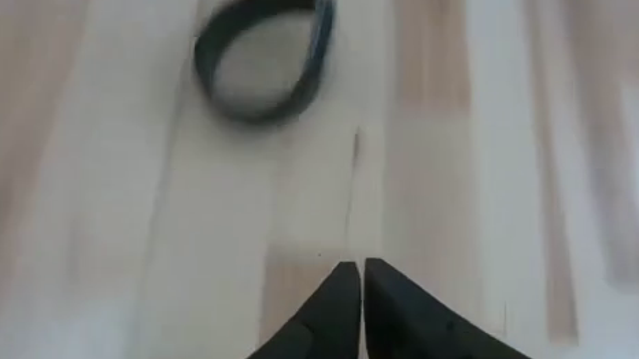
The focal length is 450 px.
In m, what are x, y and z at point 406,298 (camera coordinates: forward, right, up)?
(0.081, 0.016, -0.022)

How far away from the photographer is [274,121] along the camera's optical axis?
191 millimetres

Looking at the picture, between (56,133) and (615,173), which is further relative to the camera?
(615,173)

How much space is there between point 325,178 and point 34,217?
10.9cm

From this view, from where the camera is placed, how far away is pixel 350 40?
0.701ft

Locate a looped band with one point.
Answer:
(263,70)

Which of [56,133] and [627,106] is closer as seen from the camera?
[56,133]

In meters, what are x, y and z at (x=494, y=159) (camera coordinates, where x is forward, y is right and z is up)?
(0.205, 0.081, 0.009)

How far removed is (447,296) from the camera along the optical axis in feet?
0.583

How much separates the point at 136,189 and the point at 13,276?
0.163 feet

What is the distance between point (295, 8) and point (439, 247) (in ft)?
0.421

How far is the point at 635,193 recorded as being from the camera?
21.3 cm

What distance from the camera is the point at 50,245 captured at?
0.514ft

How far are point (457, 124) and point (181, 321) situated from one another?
14.6 centimetres

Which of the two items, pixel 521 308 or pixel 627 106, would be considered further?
pixel 627 106

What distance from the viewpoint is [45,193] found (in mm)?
163

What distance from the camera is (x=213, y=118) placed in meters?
0.186

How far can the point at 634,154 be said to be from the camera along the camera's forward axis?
0.222 meters
